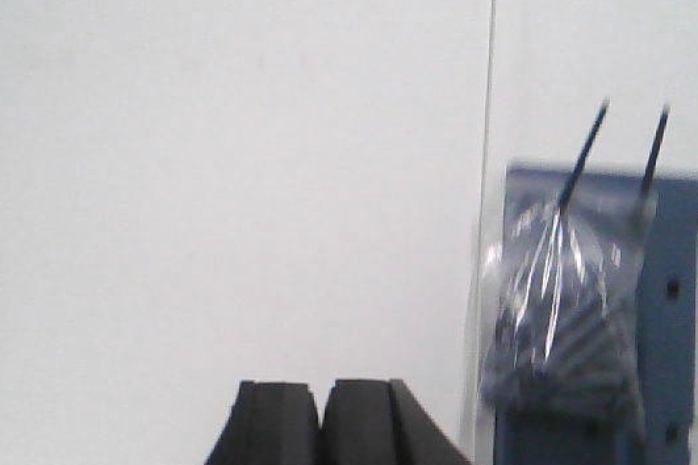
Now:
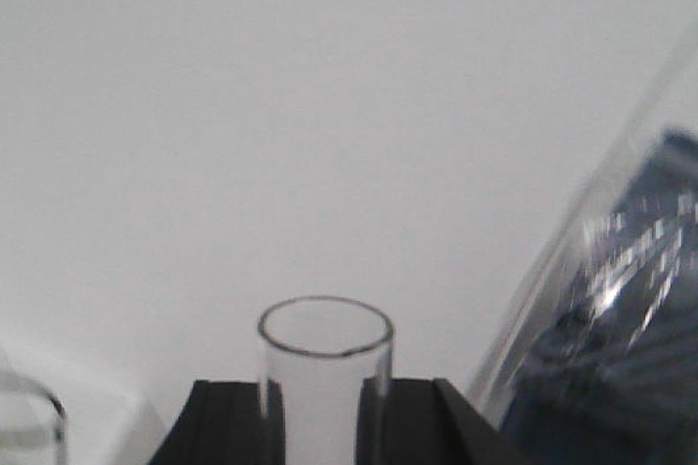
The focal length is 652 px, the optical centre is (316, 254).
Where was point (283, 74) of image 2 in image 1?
[249, 206]
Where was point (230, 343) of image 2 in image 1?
hidden
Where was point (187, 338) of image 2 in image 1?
hidden
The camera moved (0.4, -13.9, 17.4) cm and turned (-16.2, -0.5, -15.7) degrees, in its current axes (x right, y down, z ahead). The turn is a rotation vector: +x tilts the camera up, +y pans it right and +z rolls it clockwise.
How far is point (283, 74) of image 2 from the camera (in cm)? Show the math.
Match in image 1: (249, 206)
Lens distortion: small
Without the rotation = (249, 206) rotated by (16.2, 0.5, 15.7) degrees = (293, -3)
Disparity in y = -3 - 74 = -77 px
Pixels from centre = -3 - 254 = -257 px
Depth = (focal length * move down - pixels from centre * move ahead) / disparity = (652 * (-13.9) - (-257) * 17.4) / (-77) = (-9062.8 - (-4471.8)) / (-77) = -4591 / (-77) = 59.6 cm
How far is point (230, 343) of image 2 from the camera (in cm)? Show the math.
Match in image 1: hidden, so can't triangulate
Depth ≈ 64.9 cm
